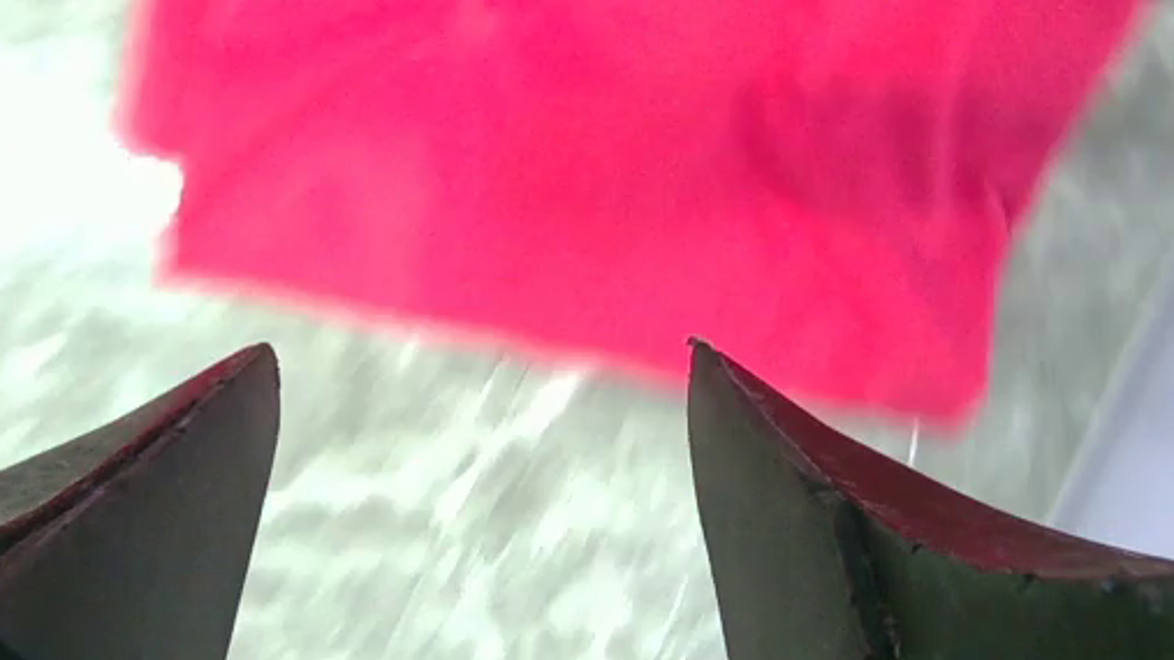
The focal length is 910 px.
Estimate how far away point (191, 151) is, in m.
0.220
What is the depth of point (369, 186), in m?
0.224
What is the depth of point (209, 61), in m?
0.211
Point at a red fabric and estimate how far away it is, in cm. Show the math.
Location: (589, 28)
Edge pixels: (140, 61), (1108, 61)
Size in the image = 1108 - 140 = 968 px
Actual size ~ 22.8 cm
Distance from the camera = focal length * actual size / size in the image = 910 * 22.8 / 968 = 21.4 cm
